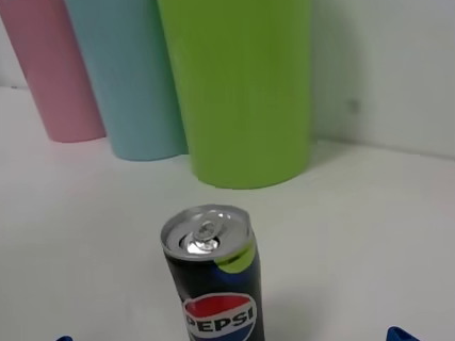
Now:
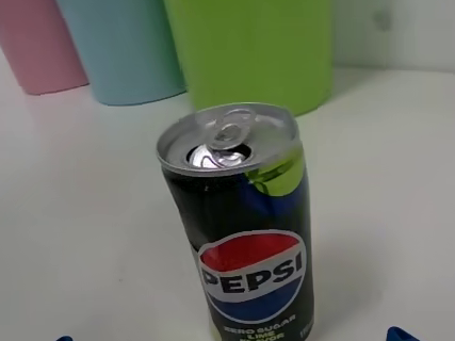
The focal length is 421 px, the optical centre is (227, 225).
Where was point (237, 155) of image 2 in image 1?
[212, 242]
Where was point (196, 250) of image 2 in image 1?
[182, 302]
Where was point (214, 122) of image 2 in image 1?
[200, 215]
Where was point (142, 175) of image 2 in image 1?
[148, 227]
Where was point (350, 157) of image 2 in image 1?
[314, 224]
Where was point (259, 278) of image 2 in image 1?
[223, 323]
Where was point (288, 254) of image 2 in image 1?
[243, 308]
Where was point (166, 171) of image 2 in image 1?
[165, 253]
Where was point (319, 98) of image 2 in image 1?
[297, 169]
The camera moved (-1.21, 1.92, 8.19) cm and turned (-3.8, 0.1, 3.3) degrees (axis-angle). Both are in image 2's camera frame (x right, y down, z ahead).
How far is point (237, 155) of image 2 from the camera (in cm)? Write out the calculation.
Same point in image 1: (212, 242)
Lens distortion: small
Corrected for the turn = (212, 242) rotated by (3.8, -0.1, -3.3) degrees = (211, 215)
Shift in y = 215 - 155 = 60 px
Pixels from centre = 215 - 225 = -10 px
Depth = (focal length × move down - pixels from centre × move ahead) / shift = (421 × 1.92 - (-10) × 8.19) / 60 = (808.32 - (-81.9)) / 60 = 890.22 / 60 = 14.8 cm
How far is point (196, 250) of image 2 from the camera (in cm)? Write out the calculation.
Same point in image 1: (182, 302)
Lens distortion: small
Corrected for the turn = (182, 302) rotated by (3.8, -0.1, -3.3) degrees = (185, 276)
Shift in y = 276 - 250 = 26 px
Pixels from centre = 276 - 225 = 51 px
Depth = (focal length × move down - pixels from centre × move ahead) / shift = (421 × 1.92 - 51 × 8.19) / 26 = (808.32 - 417.69) / 26 = 390.63 / 26 = 15.0 cm
